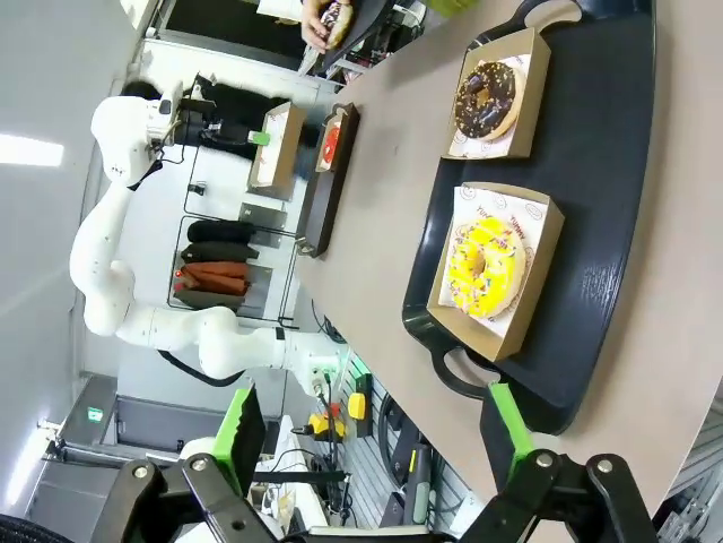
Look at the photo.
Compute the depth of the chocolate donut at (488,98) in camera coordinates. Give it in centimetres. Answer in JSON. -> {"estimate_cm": 39.2}
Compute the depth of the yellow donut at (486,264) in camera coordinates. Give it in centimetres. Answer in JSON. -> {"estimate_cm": 36.4}
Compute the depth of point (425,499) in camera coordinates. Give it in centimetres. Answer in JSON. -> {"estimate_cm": 62.2}
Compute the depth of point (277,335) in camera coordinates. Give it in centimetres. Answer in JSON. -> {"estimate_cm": 111.3}
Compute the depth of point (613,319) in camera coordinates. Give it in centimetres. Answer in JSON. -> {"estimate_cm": 26.4}
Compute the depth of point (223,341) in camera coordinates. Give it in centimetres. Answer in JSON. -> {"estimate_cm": 101.9}
